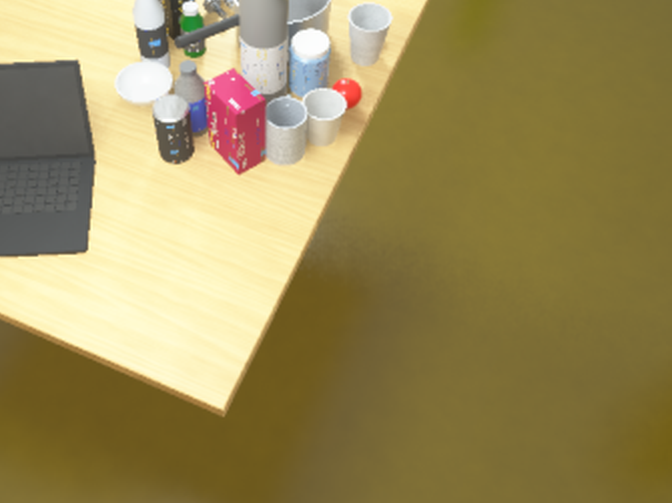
Q: From this vantage point, how far off is the jar @ (309,63)?
1) 2.37 meters
2) 1.43 meters
3) 3.93 meters
A: 2) 1.43 meters
Q: From this vantage point, how far off is the mug @ (285,141)?
1) 0.72 meters
2) 1.36 meters
3) 0.38 meters
A: 2) 1.36 meters
Q: From this vantage point, how far off is the can @ (173,129)?
1) 1.32 meters
2) 2.28 meters
A: 1) 1.32 meters
